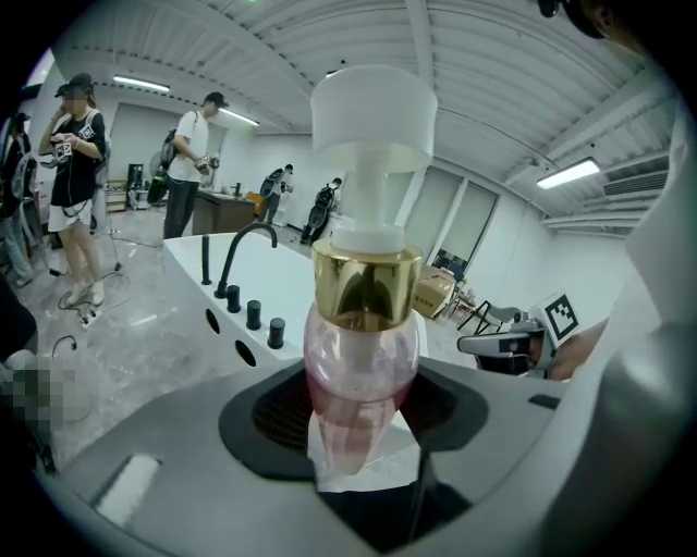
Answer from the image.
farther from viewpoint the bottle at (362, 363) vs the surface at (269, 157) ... The surface at (269, 157).
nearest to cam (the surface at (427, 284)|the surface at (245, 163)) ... The surface at (427, 284).
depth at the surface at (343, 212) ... 3.78 m.
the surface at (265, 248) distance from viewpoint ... 1.15 m.
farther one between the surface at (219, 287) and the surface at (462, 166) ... The surface at (462, 166).
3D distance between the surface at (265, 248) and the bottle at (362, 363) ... 1.30 m.
